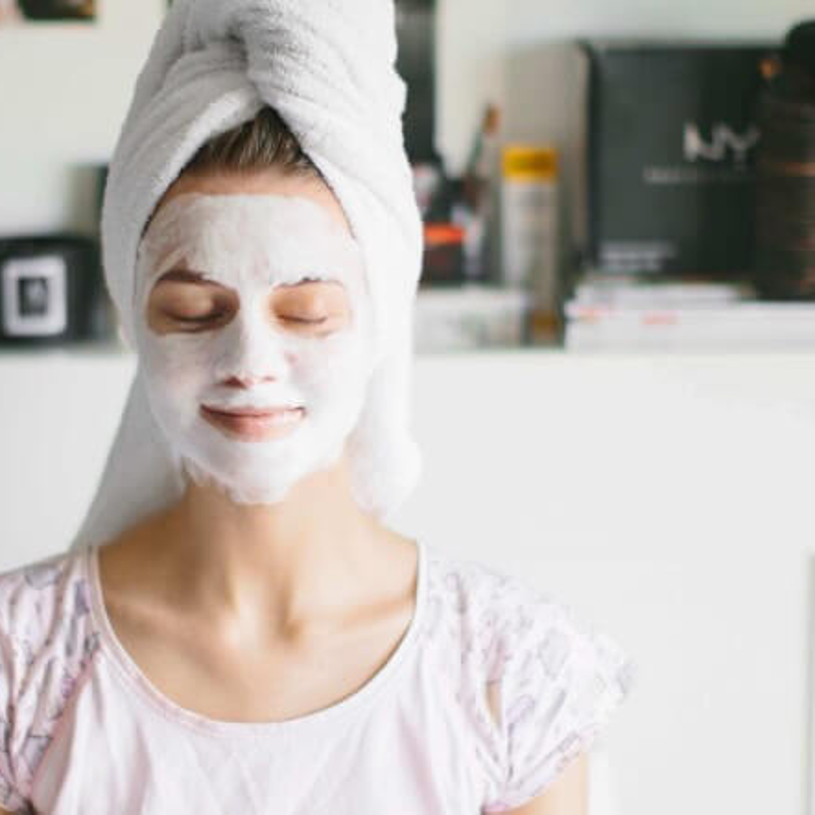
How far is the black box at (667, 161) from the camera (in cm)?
174.6
